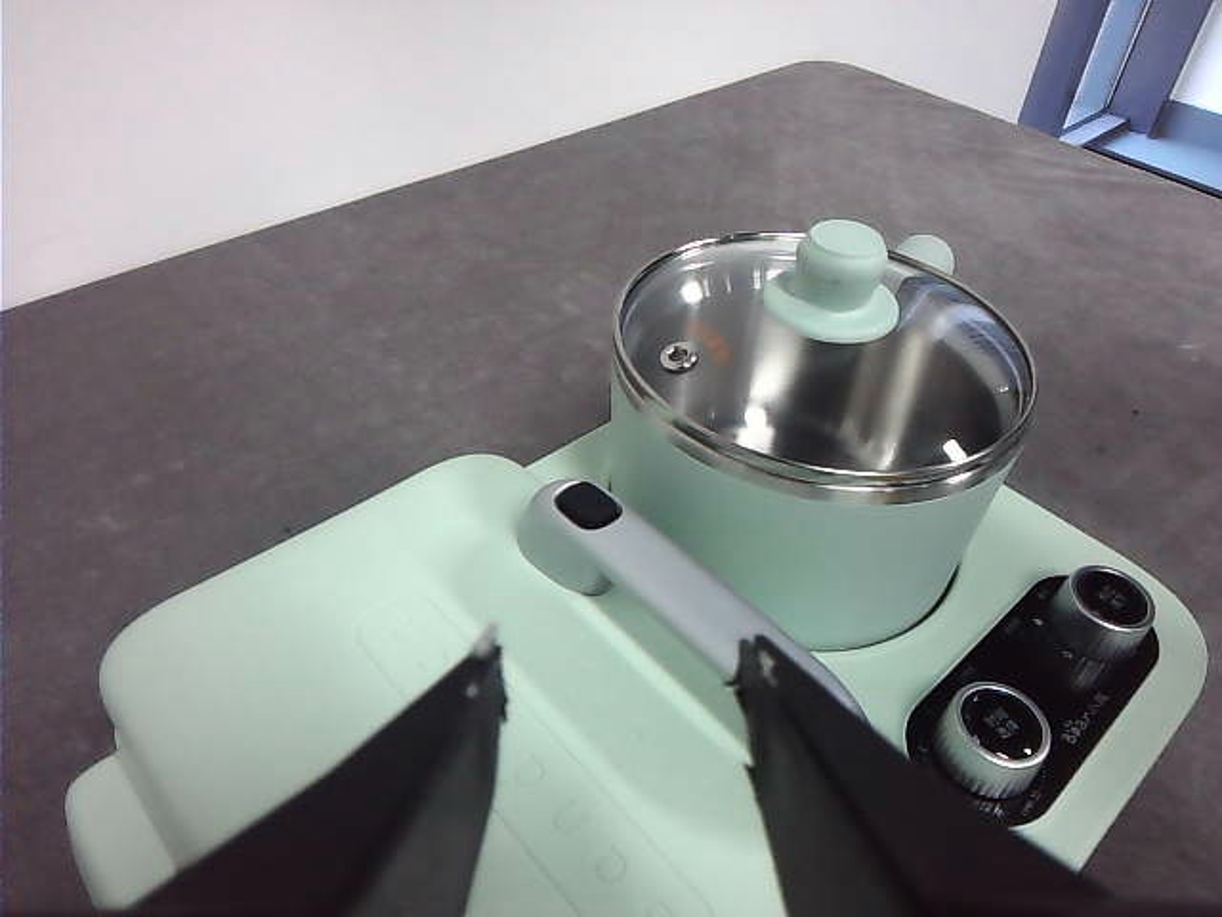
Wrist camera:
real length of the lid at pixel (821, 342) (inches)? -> The physical length of the lid at pixel (821, 342) comes to roughly 5.9 in.
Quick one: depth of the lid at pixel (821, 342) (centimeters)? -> In this image, the depth of the lid at pixel (821, 342) is roughly 30.9 cm.
